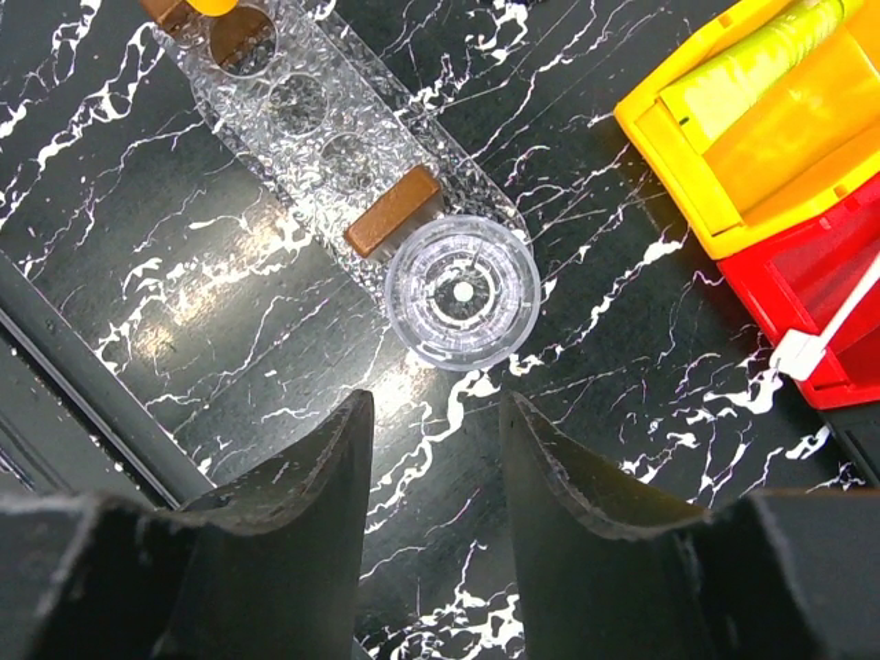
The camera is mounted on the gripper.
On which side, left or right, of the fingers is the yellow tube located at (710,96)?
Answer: right
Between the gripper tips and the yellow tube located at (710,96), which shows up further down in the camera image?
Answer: the gripper tips
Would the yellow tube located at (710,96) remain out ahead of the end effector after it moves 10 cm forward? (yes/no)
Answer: yes
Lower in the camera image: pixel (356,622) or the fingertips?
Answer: pixel (356,622)
